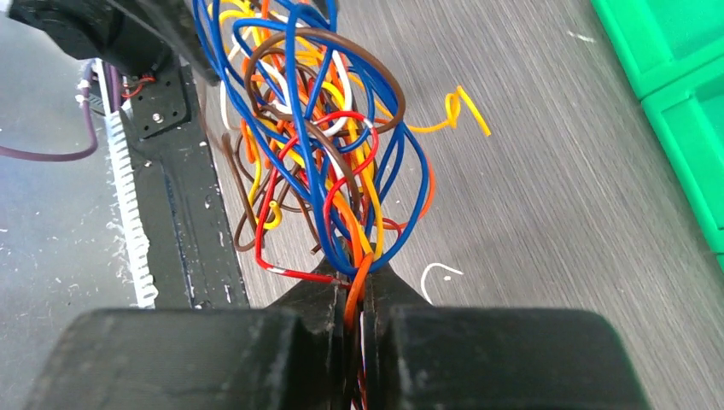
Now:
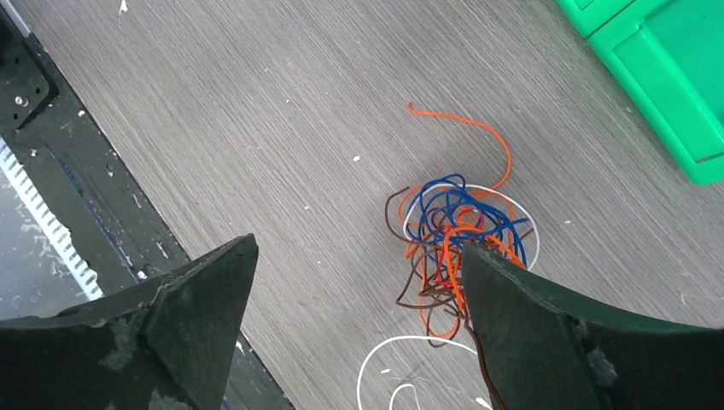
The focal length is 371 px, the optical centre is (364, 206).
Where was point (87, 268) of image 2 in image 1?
[151, 283]
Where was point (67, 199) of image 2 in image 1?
[159, 214]
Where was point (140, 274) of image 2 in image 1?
[197, 307]
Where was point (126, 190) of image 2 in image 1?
[216, 225]
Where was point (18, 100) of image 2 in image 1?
[155, 116]
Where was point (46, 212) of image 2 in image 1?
[135, 218]
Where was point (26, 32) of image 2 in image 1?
[184, 62]
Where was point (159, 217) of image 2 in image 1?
[236, 261]
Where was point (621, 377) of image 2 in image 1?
on the gripper
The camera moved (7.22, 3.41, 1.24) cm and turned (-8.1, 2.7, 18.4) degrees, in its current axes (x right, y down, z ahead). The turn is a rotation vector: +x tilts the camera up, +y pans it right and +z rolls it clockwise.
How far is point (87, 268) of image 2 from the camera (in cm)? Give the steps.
In image 1: (151, 283)
Lens distortion: small
With the camera's turn undone = (151, 283) rotated by (8.1, -2.7, -18.4) degrees = (162, 297)
Disparity in x = 162 - 87 = 75 px
Pixels from centre = 162 - 364 = -202 px
Depth = (focal length · move right - pixels from centre · move ahead) / disparity = (371 · 7.22 - (-202) · 1.24) / 75 = (2678.62 - (-250.48)) / 75 = 2929.1 / 75 = 39.1 cm
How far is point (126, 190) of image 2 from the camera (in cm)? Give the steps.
In image 1: (216, 225)
Lens distortion: small
With the camera's turn undone = (216, 225) rotated by (8.1, -2.7, -18.4) degrees = (202, 223)
Disparity in x = 202 - 126 = 76 px
Pixels from centre = 202 - 364 = -162 px
Depth = (focal length · move right - pixels from centre · move ahead) / disparity = (371 · 7.22 - (-162) · 1.24) / 76 = (2678.62 - (-200.88)) / 76 = 2879.5 / 76 = 37.9 cm
